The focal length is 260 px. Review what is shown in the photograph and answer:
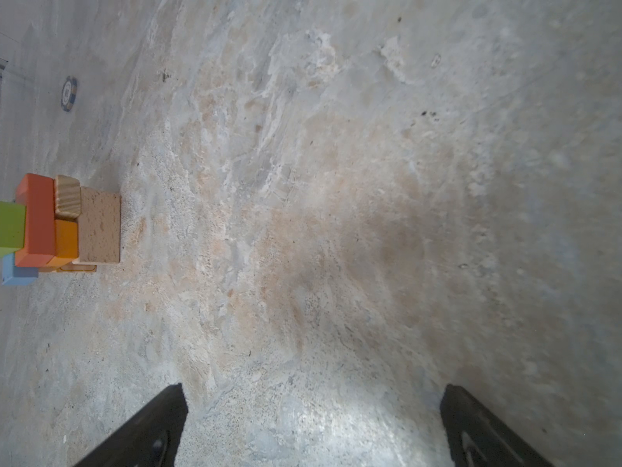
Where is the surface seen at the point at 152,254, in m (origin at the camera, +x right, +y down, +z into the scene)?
(-0.126, 0.016, 0.208)

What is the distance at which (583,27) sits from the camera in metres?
0.089

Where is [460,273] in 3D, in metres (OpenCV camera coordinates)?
(0.056, 0.014, 0.098)

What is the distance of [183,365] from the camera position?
0.175 meters

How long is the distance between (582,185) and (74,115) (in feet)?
1.502

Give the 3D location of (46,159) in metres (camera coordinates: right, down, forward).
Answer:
(-0.364, -0.095, 0.369)

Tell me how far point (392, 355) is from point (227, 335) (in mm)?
99

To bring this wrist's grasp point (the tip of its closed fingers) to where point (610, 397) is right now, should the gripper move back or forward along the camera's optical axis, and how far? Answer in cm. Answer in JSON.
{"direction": "back", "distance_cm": 1.7}

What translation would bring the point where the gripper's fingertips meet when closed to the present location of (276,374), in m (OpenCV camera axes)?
(-0.017, 0.013, 0.044)

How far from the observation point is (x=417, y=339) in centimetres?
10.2

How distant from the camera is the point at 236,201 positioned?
16.5cm

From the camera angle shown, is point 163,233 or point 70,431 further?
point 70,431

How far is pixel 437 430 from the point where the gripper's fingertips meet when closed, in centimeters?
5.1

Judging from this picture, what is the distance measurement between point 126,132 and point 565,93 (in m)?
0.305

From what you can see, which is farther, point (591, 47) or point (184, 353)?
point (184, 353)

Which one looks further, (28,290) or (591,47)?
(28,290)

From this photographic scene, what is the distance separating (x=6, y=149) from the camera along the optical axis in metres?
0.500

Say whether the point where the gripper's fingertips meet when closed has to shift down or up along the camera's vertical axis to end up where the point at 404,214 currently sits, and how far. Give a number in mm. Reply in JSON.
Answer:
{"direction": "up", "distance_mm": 64}

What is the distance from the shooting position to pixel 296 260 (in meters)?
0.137

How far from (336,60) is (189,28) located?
0.475 ft

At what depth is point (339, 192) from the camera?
0.421 ft

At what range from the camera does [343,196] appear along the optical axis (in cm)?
12.7

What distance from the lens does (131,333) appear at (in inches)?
8.38

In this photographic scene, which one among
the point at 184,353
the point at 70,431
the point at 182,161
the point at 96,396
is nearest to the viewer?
the point at 184,353

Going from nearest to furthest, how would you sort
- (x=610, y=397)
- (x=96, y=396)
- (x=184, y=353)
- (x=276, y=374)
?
(x=610, y=397)
(x=276, y=374)
(x=184, y=353)
(x=96, y=396)

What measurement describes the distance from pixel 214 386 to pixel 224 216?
9.9 centimetres

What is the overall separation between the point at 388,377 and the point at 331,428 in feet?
0.123
